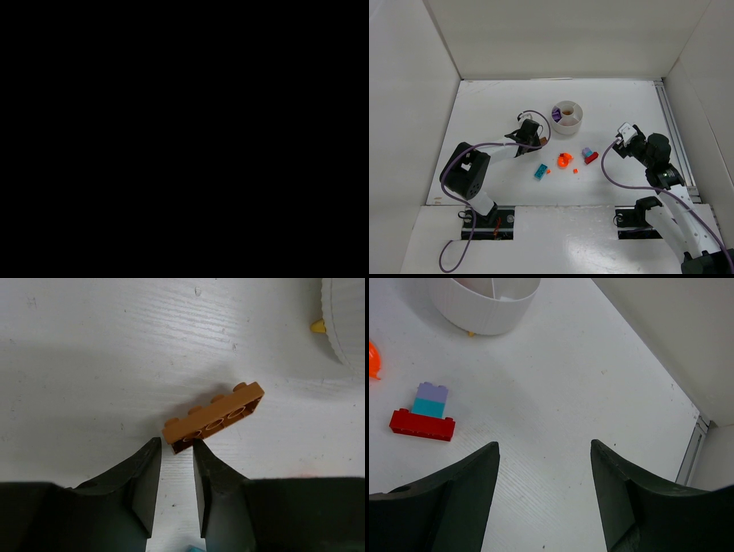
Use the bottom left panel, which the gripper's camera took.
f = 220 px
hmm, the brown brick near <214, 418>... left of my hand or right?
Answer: right
